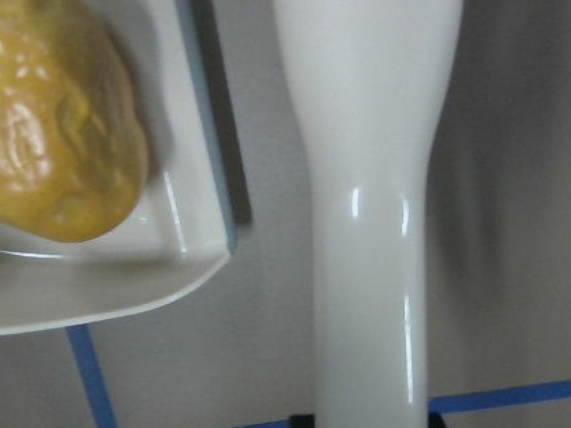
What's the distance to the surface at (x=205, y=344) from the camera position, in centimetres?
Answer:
29 cm
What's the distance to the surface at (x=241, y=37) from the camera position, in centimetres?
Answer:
24 cm
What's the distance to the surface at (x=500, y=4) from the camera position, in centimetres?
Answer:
23 cm
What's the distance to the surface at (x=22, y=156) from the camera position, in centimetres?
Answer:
19 cm
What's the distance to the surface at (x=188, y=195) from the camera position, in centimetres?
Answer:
26 cm
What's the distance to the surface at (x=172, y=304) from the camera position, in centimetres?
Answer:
28 cm
